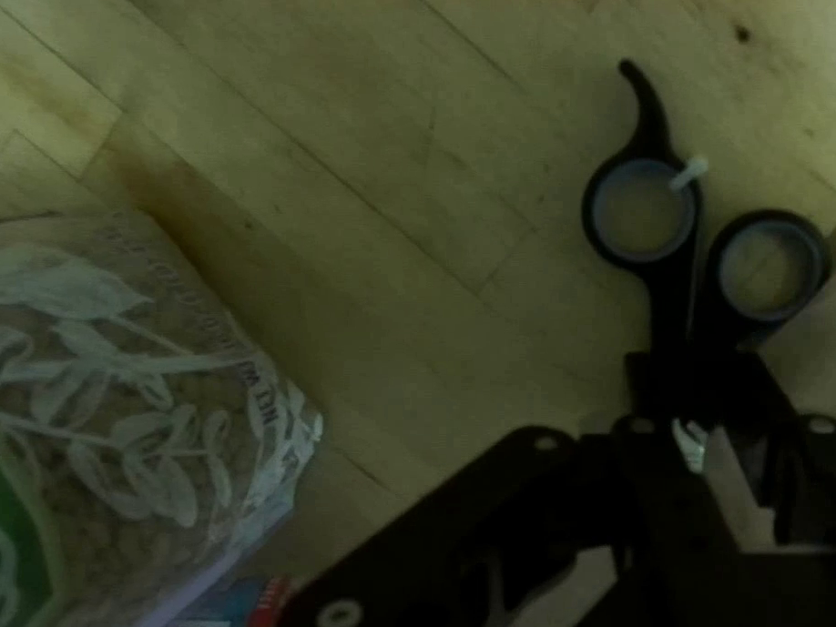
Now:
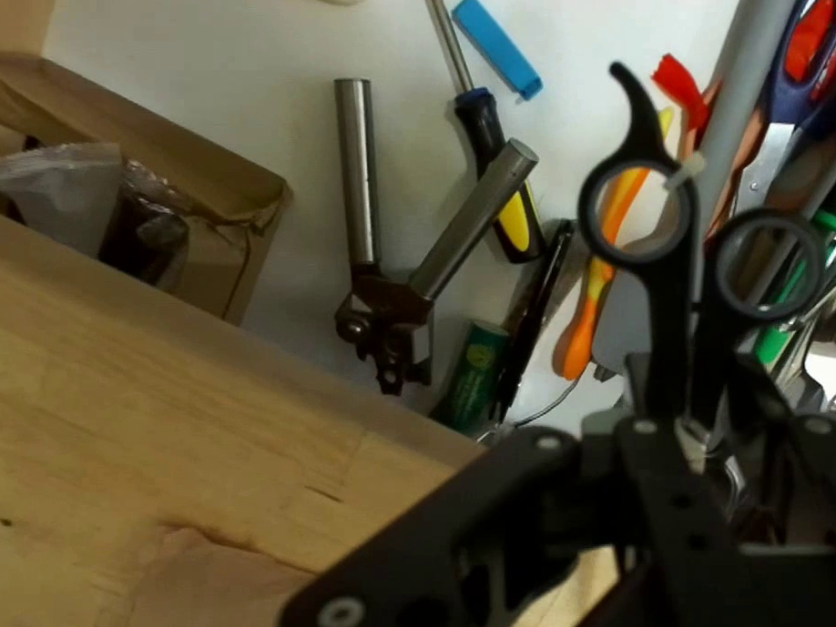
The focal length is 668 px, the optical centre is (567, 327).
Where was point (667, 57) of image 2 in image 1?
out of view
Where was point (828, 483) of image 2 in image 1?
on the gripper
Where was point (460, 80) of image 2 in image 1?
out of view
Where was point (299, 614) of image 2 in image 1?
on the gripper
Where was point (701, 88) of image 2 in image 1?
out of view
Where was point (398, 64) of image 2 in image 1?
out of view
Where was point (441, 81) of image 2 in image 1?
out of view
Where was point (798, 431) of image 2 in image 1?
on the gripper
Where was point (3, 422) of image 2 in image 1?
out of view
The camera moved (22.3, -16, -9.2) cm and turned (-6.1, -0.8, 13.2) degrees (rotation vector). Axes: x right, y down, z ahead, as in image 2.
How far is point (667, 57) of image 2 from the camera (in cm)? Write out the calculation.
In image 1: out of view, so can't triangulate
Depth ≈ 35.4 cm
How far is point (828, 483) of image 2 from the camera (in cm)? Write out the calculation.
In image 1: it moves with the camera, so can't triangulate
Depth ≈ 10.2 cm
